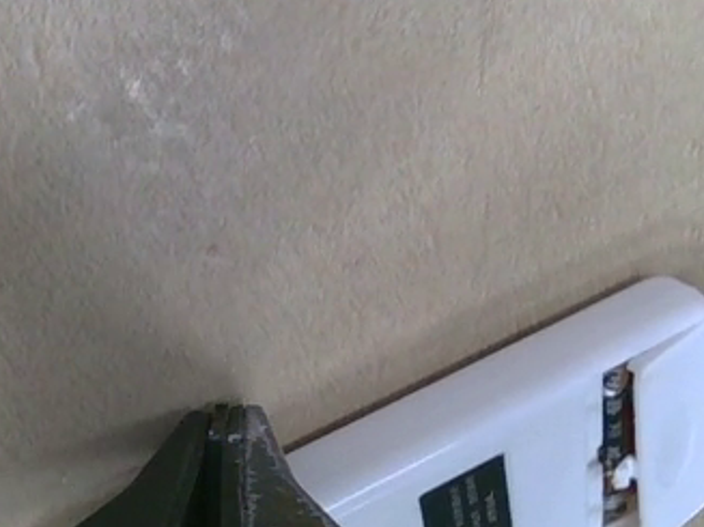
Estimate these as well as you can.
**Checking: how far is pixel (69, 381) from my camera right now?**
13.3 centimetres

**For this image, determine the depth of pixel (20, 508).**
14.0 centimetres

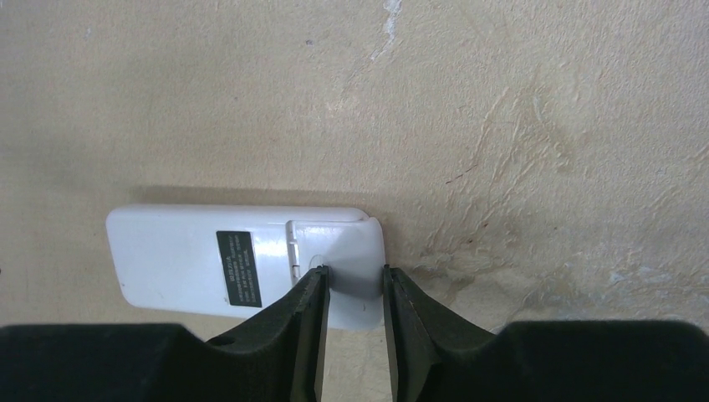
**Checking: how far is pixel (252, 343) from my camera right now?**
6.7 centimetres

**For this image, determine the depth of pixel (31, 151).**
20.7 centimetres

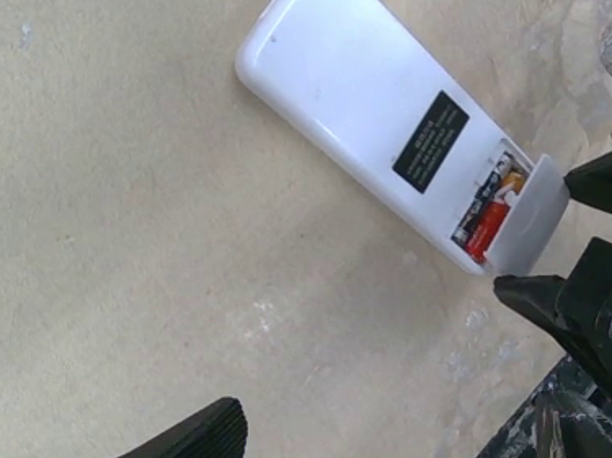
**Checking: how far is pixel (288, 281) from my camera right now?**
26.8 centimetres

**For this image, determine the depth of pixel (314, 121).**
24.9 centimetres

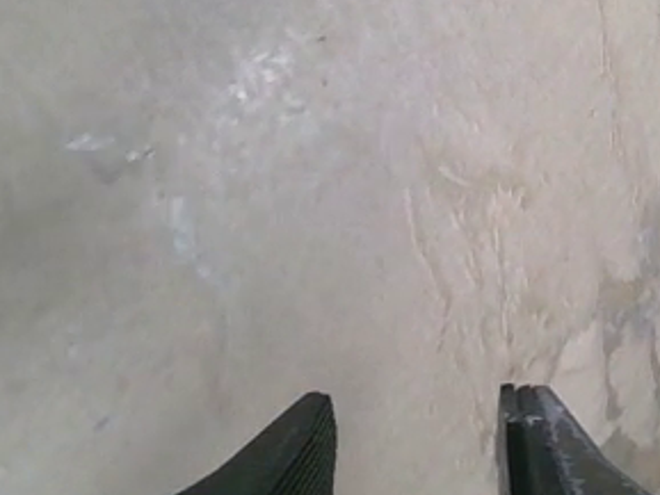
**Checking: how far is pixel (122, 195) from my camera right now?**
18.5 centimetres

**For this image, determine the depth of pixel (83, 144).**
17.9 centimetres

